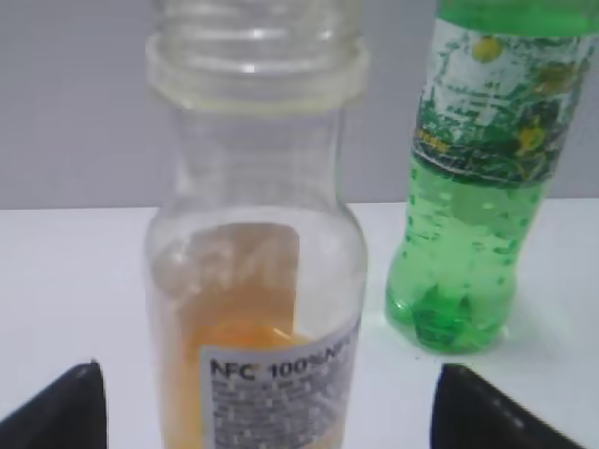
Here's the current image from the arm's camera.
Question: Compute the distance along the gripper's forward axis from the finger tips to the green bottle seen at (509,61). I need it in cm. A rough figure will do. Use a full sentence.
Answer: Depth-wise, along the approach, the green bottle seen at (509,61) lies in front of the fingers by 12 cm.

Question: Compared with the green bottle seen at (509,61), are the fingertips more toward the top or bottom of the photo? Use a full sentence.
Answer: The fingertips are closer to the bottom edge than the green bottle seen at (509,61).

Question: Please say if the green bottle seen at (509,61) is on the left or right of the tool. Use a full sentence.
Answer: Measured against the claw, the green bottle seen at (509,61) lies right.

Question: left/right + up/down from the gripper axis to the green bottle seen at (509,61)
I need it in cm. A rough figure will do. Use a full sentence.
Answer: Aligning the claw with the green bottle seen at (509,61) in gripper coordinates takes 9 cm right and 7 cm up.

